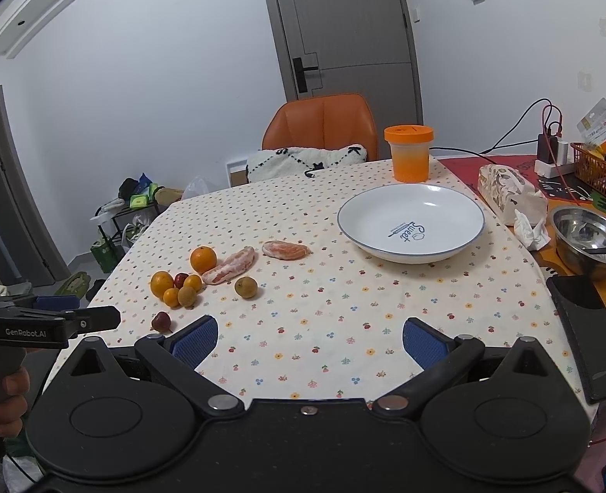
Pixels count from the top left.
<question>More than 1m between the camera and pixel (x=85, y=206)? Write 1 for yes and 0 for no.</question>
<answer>1</answer>
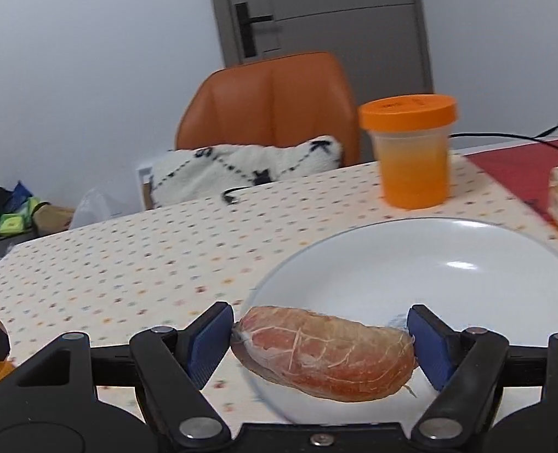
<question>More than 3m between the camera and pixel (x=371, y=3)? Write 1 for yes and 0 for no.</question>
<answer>0</answer>
